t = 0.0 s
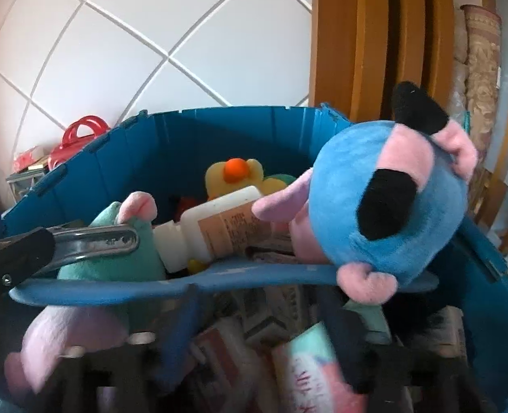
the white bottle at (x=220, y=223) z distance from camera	20.6 centimeters
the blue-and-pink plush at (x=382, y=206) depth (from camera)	8.0 centimeters
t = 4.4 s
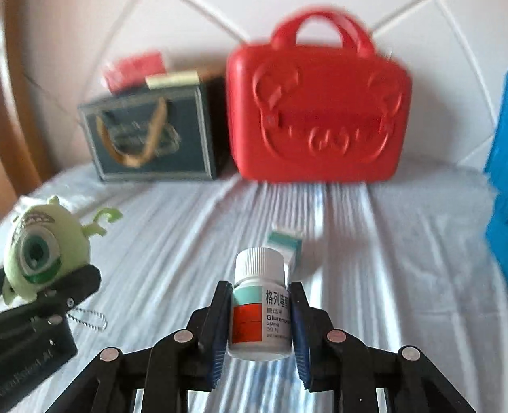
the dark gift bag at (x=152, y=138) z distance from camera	39.8 centimeters
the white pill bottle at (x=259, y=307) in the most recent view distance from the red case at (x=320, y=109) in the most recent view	31.8 centimeters
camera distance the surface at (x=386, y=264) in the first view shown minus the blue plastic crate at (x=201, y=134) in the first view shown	-43.3 centimeters
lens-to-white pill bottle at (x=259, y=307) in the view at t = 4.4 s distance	9.4 centimeters
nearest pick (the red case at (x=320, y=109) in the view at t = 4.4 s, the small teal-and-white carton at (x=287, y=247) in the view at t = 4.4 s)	the small teal-and-white carton
